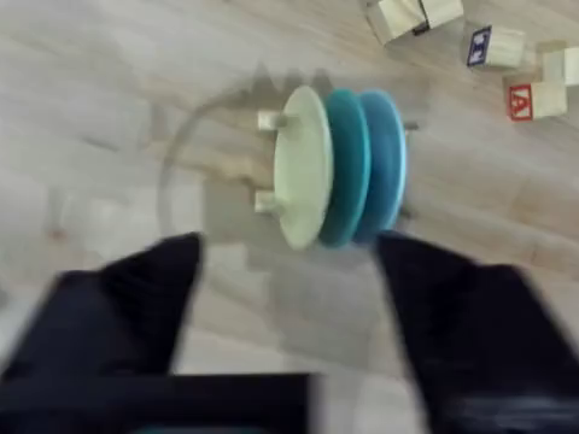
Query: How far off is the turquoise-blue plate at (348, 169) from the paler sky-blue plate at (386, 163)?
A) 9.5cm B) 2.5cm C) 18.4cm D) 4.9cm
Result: B)
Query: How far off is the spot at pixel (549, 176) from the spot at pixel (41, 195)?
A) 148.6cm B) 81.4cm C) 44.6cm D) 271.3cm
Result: C)
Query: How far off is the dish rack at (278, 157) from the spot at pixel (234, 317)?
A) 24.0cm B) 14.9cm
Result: B)
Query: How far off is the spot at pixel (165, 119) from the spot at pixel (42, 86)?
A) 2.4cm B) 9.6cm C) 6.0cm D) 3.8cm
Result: B)
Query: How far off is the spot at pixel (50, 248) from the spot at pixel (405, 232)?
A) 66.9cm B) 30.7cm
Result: B)
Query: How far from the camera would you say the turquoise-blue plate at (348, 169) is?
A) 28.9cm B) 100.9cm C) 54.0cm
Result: A)
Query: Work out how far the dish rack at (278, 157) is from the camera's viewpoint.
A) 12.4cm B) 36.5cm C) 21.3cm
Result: B)
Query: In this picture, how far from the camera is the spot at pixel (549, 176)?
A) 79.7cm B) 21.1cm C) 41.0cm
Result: C)
